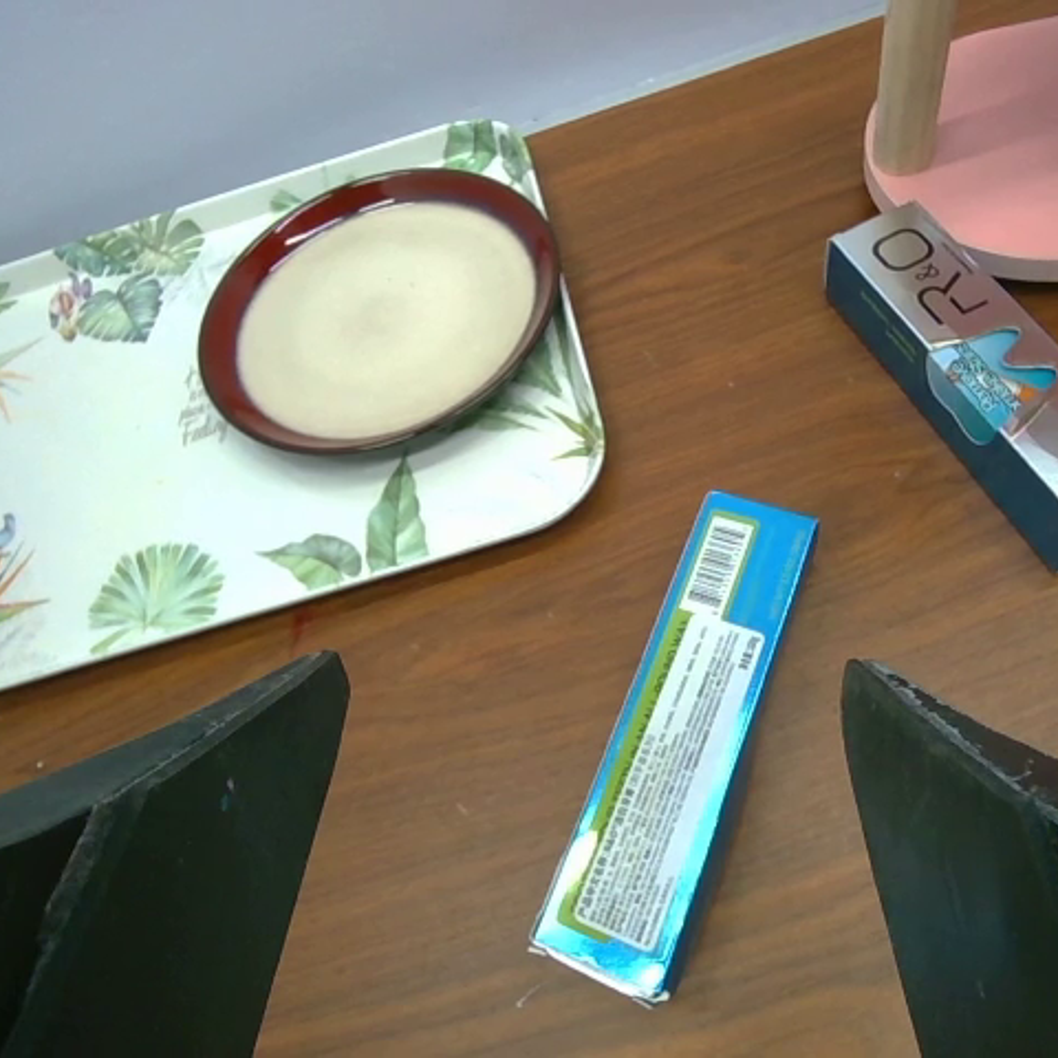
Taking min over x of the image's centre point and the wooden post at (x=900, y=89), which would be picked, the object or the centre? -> The centre
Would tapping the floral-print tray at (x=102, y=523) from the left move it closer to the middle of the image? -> Yes
